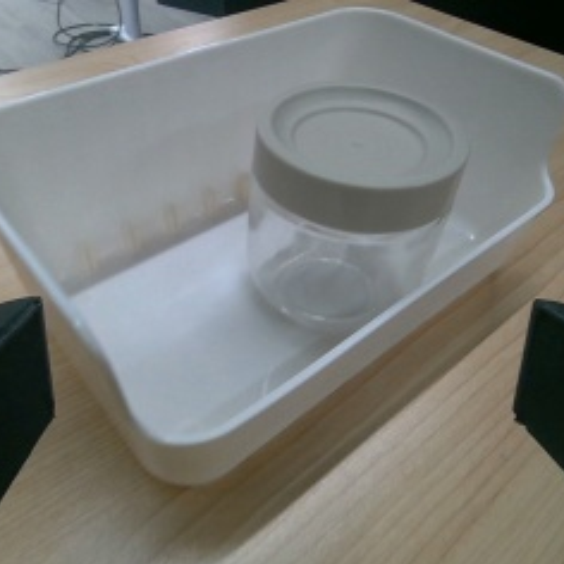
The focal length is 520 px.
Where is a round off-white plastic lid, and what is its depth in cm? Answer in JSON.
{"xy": [359, 151], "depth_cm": 19.3}
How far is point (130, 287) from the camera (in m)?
0.259
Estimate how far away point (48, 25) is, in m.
2.044
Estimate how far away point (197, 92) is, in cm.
24.6
